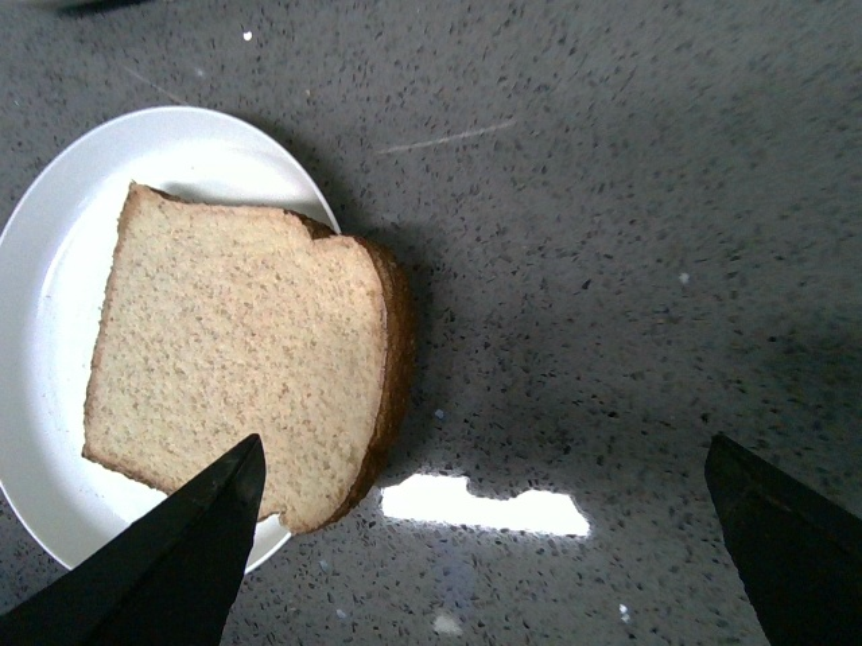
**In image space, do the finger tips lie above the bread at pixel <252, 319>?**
No.

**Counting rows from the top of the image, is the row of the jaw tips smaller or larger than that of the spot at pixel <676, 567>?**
Smaller.

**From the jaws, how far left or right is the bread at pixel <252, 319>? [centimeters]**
Left by 6.7 cm.

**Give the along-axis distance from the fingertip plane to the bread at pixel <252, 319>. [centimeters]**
Approx. 7.9 cm.

